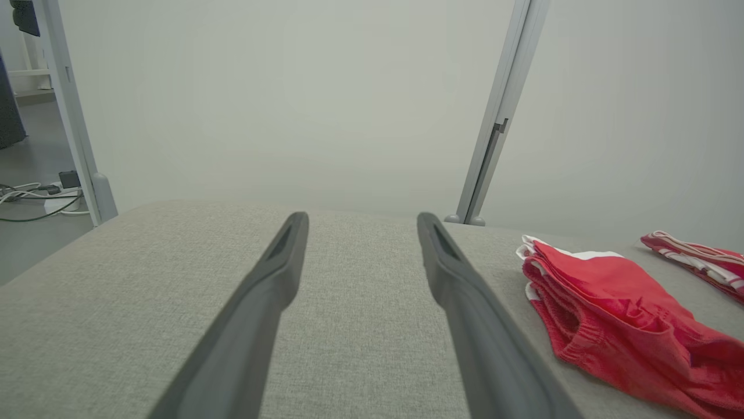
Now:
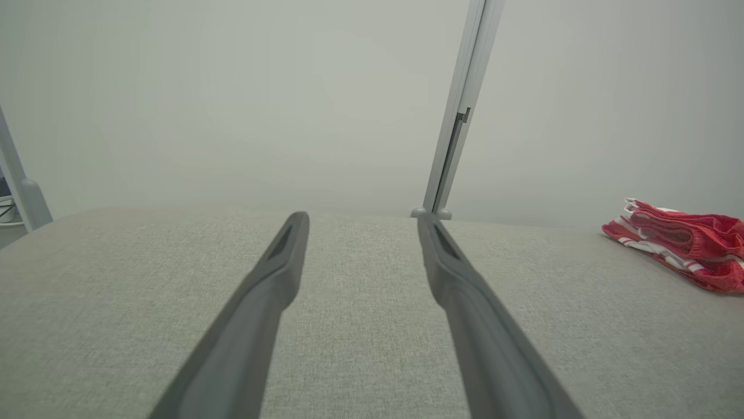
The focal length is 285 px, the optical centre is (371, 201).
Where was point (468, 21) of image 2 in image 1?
[509, 35]
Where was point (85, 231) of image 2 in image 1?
[164, 218]
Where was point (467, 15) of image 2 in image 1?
[508, 29]
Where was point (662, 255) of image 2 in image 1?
[704, 269]
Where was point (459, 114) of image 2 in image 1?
[496, 124]
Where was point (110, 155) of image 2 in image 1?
[173, 153]
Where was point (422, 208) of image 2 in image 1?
[455, 215]
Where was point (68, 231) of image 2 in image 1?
[149, 217]
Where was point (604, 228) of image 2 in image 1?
[643, 240]
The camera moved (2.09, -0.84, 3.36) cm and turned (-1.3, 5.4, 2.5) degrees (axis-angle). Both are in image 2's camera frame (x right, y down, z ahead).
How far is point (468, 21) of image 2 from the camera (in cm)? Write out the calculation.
Match in image 1: (509, 35)
Lens distortion: small
Corrected for the turn = (509, 35) rotated by (1.3, -5.4, -2.5) degrees = (472, 28)
Parallax in y = 28 - 21 = 7 px, too small to triangulate
Estimated depth: about 56.7 cm
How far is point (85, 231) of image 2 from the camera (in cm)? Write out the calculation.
Match in image 1: (164, 218)
Lens distortion: too large to triangulate
Estimated depth: about 32.8 cm
